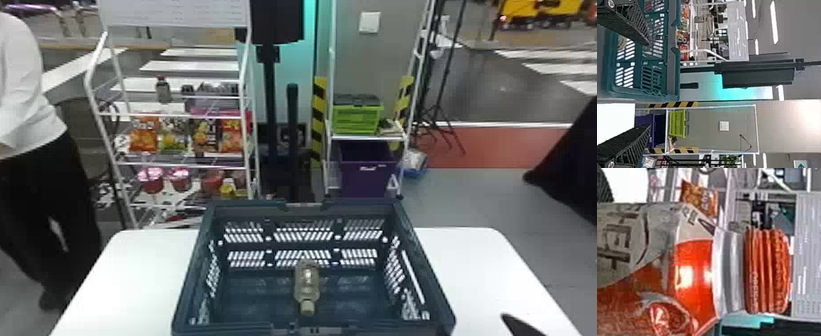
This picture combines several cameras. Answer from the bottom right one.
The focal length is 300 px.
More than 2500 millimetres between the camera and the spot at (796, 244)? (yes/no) no
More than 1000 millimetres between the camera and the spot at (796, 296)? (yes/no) yes
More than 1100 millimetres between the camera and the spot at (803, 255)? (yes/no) yes
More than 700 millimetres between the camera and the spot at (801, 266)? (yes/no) yes
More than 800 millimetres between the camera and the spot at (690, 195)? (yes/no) yes
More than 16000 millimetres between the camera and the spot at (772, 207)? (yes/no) no
